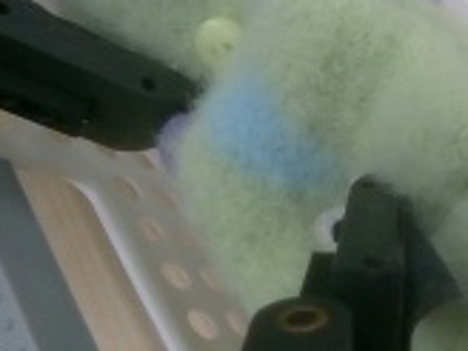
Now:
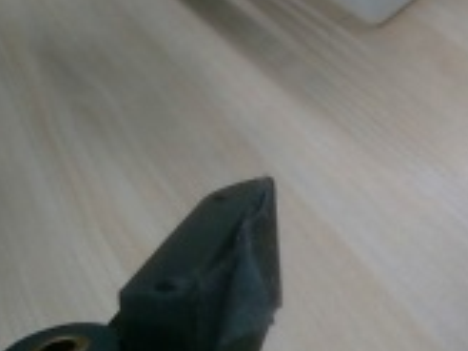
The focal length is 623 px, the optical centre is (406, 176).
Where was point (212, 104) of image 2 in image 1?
out of view
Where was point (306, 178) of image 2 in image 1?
out of view
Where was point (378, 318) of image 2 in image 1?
out of view
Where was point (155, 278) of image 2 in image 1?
on the gripper
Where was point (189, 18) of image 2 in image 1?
out of view
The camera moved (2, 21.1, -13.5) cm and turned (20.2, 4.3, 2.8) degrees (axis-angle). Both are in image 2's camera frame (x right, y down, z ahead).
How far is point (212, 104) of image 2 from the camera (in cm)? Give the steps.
In image 1: out of view, so can't triangulate
Estimated depth ≈ 24.5 cm
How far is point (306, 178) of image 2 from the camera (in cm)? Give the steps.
In image 1: out of view, so can't triangulate
Estimated depth ≈ 21.4 cm
